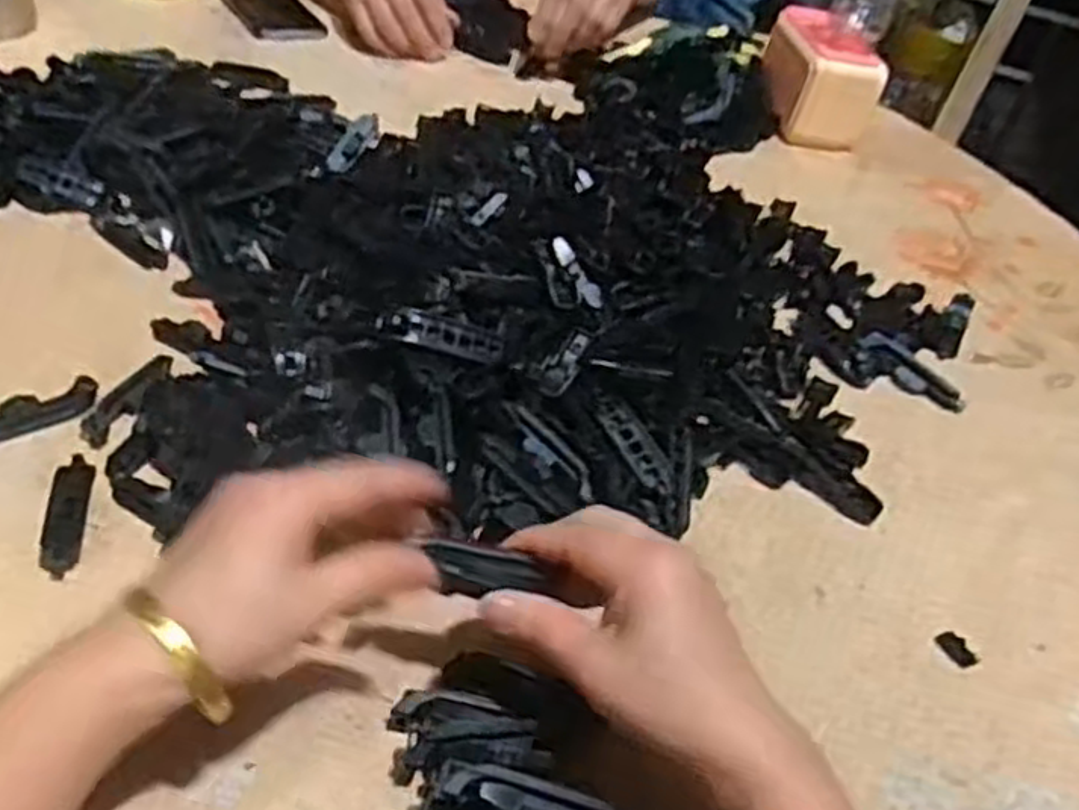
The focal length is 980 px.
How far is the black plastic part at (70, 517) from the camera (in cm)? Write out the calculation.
Endpoints: (79, 454), (54, 580)
Actual size ≈ 6.3 cm
Apparent size = √((79 - 54)² + (580 - 454)²) = 128 px
Depth = focal length · actual size / apparent size = 980 · 6.3 / 128 = 48.2 cm
